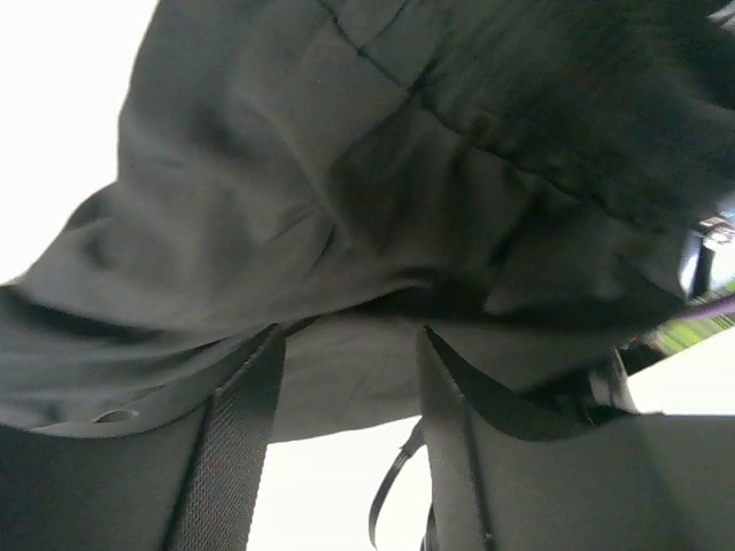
Which has the larger distance to the camera, the surface at (458, 117) or the surface at (32, 261)? Answer: The surface at (32, 261).
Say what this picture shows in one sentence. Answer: A close-up of wrinkled dark fabric over a bright white background, with two gripper fingers coming in from the bottom edge.
Is the surface at (652, 506) located more distant from the camera compared to the surface at (41, 54)? Reply YES or NO. Answer: NO.
10 cm: is the surface at (142, 466) farther than that from the camera? Reply YES or NO. Answer: NO.
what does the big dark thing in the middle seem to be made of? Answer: Woven fabric
If I'm looking through this camera, how far away is the surface at (517, 232)? Answer: 17.3 cm.
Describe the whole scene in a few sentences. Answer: A large piece of dark grey, rumpled fabric fills most of the view, with visible folds and a seam near the top. Two dark, ridged gripper fingers reach in from the bottom corners, and a thin black cord or strap shows between them against a bright white surface. At the right edge there are some blurry bits, including a purple strip and a patch of green.
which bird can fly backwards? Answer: The hummingbird
